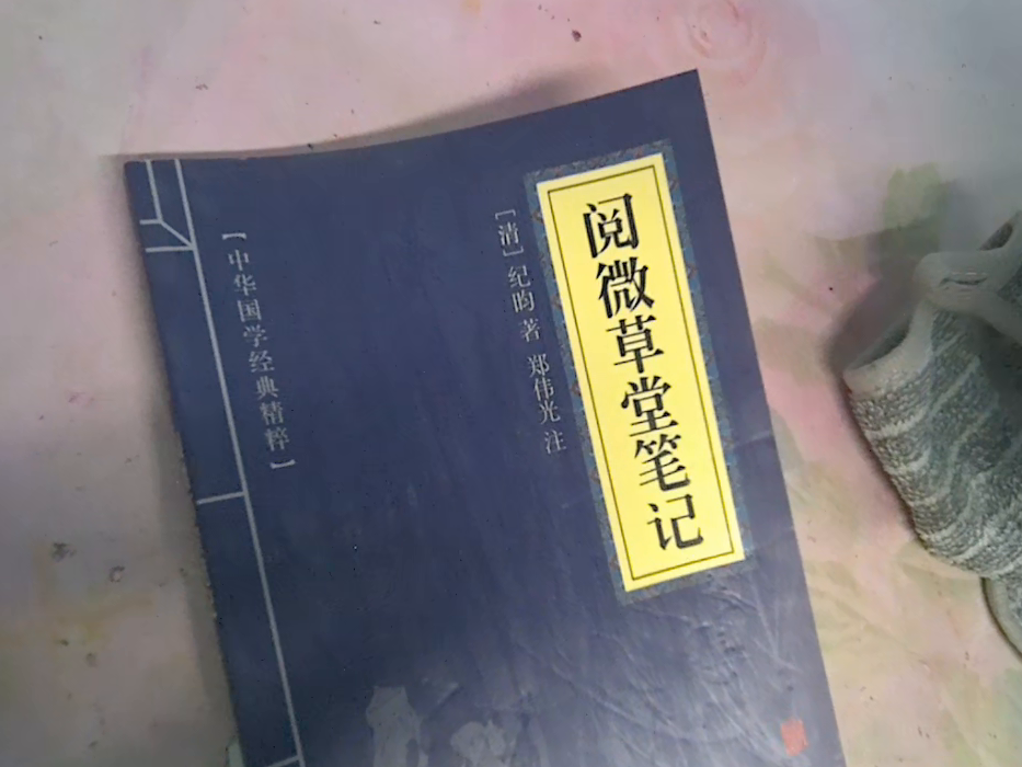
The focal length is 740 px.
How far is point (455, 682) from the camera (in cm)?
15.3
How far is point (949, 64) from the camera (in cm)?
28.0
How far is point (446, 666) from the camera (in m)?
0.153
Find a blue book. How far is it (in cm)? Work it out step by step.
Pixel: (452, 537)
Edges: (217, 631), (788, 508)
Apparent span = sqrt((788 - 217)**2 + (631 - 508)**2) = 584 px
True span ~ 12.8 cm
Depth = focal length * true span / apparent span = 740 * 12.8 / 584 = 16.2 cm
